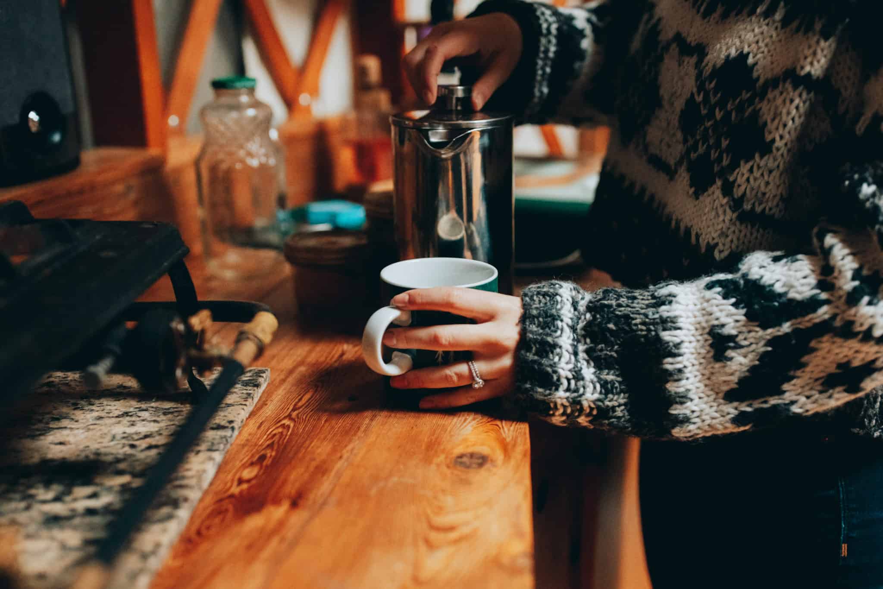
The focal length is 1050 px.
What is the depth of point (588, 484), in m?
1.055
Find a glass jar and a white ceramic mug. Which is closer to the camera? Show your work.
Glass jar: at (240, 183), depth ≈ 118.1 cm
White ceramic mug: at (420, 318), depth ≈ 72.7 cm
Compare the depths: 72.7 < 118.1
Closer: white ceramic mug
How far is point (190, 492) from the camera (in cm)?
62.0
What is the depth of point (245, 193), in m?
1.191
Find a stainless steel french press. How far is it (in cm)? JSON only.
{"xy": [455, 183], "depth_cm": 80.8}
